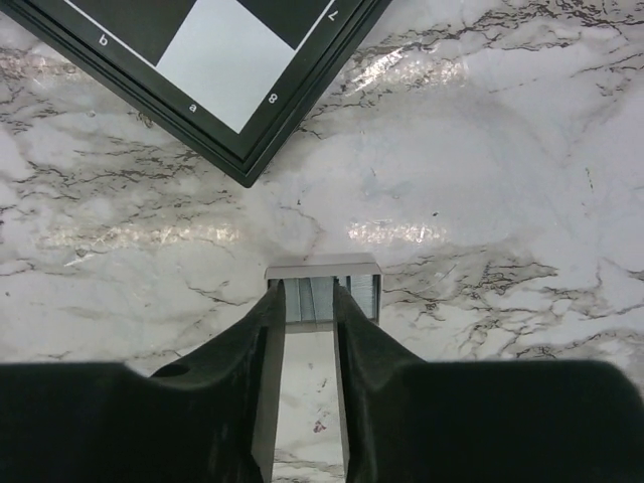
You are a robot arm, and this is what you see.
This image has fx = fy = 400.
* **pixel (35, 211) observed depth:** 17.3 centimetres.
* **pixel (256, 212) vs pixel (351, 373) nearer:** Pixel (351, 373).
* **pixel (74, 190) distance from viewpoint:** 17.1 centimetres.
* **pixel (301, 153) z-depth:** 17.3 centimetres.
